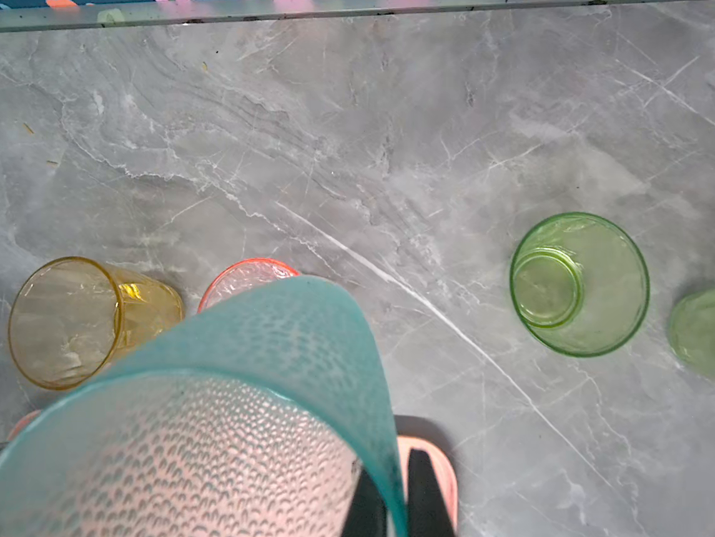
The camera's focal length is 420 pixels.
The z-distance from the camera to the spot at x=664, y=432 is 12.4 inches.
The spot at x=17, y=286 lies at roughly 16.7 inches from the camera.
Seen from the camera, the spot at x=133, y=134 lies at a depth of 16.5 inches.
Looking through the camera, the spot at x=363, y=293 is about 14.4 inches away.
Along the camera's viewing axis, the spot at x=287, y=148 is 15.4 inches out.
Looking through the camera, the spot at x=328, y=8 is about 16.1 inches away.
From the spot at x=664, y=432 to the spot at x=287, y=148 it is 15.0 inches.
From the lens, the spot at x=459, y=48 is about 14.5 inches away.
